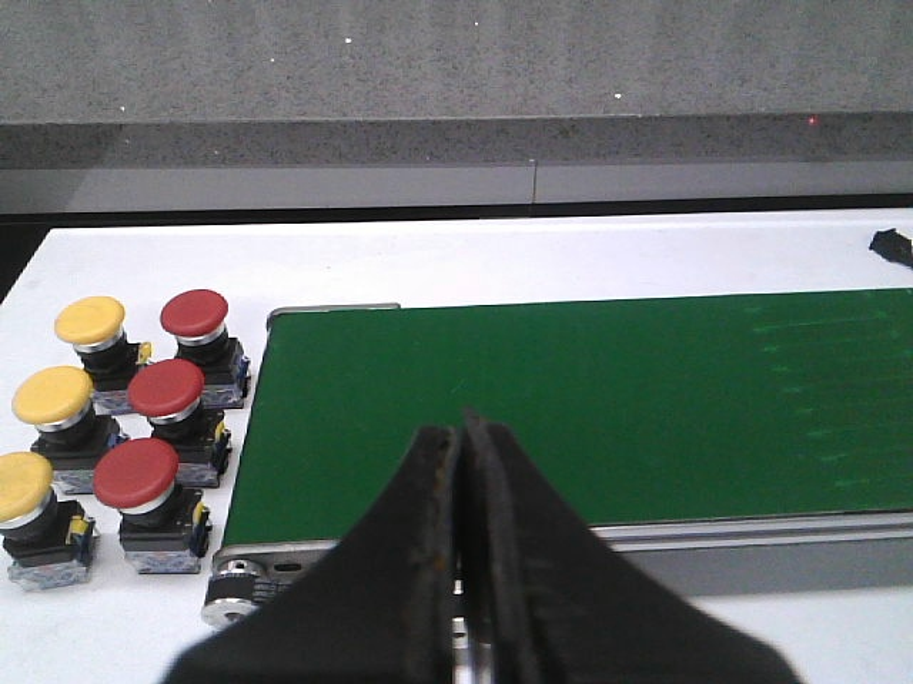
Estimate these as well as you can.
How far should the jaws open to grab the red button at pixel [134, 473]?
3.7 centimeters.
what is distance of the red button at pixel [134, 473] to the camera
32.9 centimeters.
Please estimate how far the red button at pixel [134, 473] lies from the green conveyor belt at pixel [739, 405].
29.8 centimeters.
